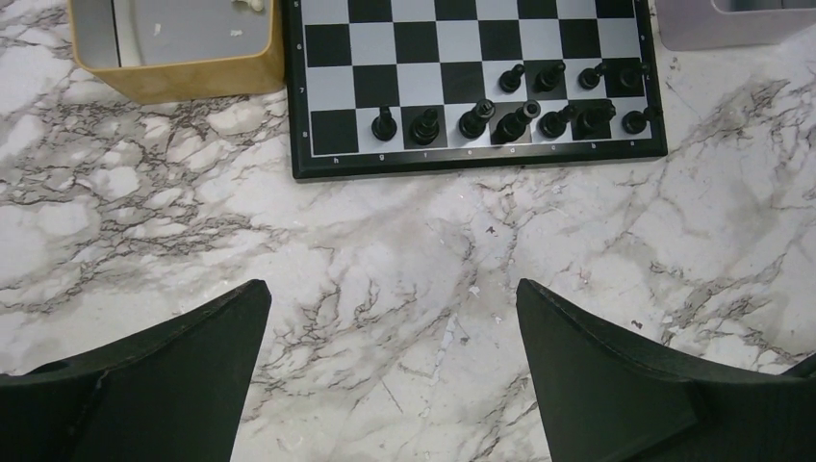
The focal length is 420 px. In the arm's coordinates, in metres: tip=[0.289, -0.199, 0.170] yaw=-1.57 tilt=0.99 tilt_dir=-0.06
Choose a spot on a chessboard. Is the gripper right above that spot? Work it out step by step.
Chessboard: at (437, 84)
Where the gripper would land: (379, 287)
Error right in the image: about 0.040 m
Error up in the image: about 0.146 m
Image right, in the arm's axes = (cos(yaw), sin(yaw)) = (cos(-1.57), sin(-1.57)) = (0.001, -1.000)
Image up, in the arm's axes = (-sin(yaw), cos(yaw)) = (1.000, 0.001)
Move = error right * image right + error up * image up = 0.040 * (0.001, -1.000) + 0.146 * (1.000, 0.001) = (0.146, -0.040) m
New position = tip + move = (0.289, -0.199) + (0.146, -0.040) = (0.435, -0.239) m
Length of the move = sqrt(0.146^2 + (-0.040)^2) = 0.151 m
Lined up (within 0.02 m)? 0.151 >= 0.02, so no
